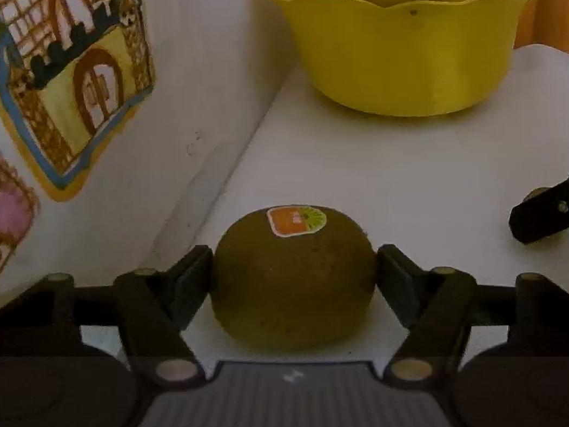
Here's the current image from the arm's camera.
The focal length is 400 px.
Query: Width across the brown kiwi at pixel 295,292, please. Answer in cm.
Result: Something like 5.7 centimetres.
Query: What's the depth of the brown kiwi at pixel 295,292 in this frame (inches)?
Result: Roughly 5.0 inches from the viewpoint.
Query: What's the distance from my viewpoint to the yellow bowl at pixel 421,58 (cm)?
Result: Close to 22.8 centimetres.
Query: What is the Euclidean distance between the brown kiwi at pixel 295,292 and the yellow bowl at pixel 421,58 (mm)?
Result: Estimated: 164 millimetres.
